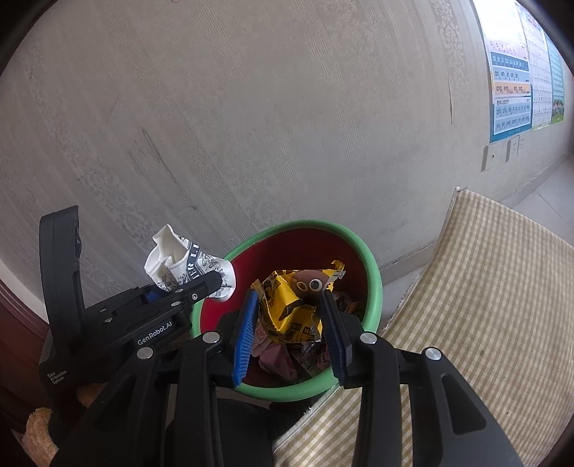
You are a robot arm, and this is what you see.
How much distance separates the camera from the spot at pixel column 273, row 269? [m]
It's about 0.382 m away.
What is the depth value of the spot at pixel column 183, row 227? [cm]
Approximately 42.5 cm.
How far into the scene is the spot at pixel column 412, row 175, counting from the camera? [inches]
Estimated at 17.5 in.
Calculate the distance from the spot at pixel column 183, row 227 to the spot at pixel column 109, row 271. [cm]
Approximately 29.9 cm.
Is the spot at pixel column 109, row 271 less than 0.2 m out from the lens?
no
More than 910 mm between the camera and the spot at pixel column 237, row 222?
no
